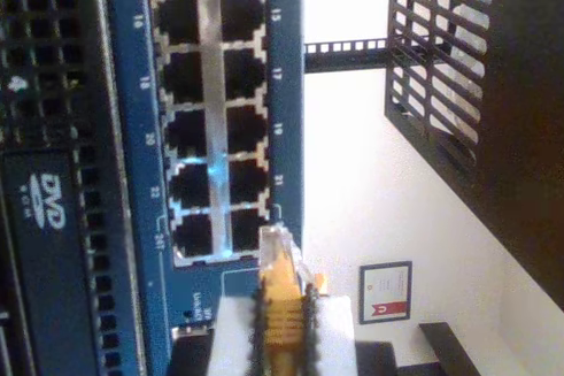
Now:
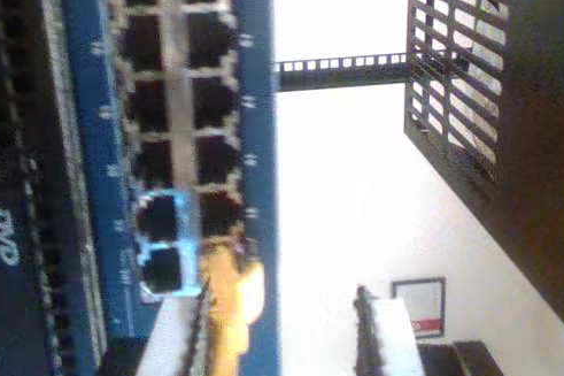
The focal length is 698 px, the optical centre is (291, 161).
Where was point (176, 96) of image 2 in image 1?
[210, 67]
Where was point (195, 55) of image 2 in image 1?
[228, 29]
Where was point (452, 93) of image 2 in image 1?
[434, 76]
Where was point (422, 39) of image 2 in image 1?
[403, 24]
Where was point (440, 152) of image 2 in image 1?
[422, 134]
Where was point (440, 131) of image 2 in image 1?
[422, 113]
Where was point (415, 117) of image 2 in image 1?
[396, 100]
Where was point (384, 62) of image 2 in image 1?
[361, 48]
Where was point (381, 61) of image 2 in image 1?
[358, 47]
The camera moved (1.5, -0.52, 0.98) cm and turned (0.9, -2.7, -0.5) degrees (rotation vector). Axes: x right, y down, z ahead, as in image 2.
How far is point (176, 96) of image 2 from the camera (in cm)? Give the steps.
Match in image 1: (210, 67)
Lens distortion: small
Corrected for the turn = (210, 67) rotated by (-0.9, 2.7, 0.5) degrees = (244, 78)
Parallax in x = 244 - 176 = 68 px
Pixels from centre = 244 - 291 = -47 px
Depth = (focal length * move right - pixels from centre * move ahead) / parallax = (698 * 1.5 - (-47) * 0.98) / 68 = (1047 - (-46.06)) / 68 = 1093.06 / 68 = 16.1 cm
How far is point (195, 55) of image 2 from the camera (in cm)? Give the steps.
Match in image 1: (228, 29)
Lens distortion: small
Corrected for the turn = (228, 29) rotated by (-0.9, 2.7, 0.5) degrees = (262, 40)
Parallax in x = 262 - 195 = 67 px
Pixels from centre = 262 - 291 = -29 px
Depth = (focal length * move right - pixels from centre * move ahead) / parallax = (698 * 1.5 - (-29) * 0.98) / 67 = (1047 - (-28.42)) / 67 = 1075.42 / 67 = 16.1 cm
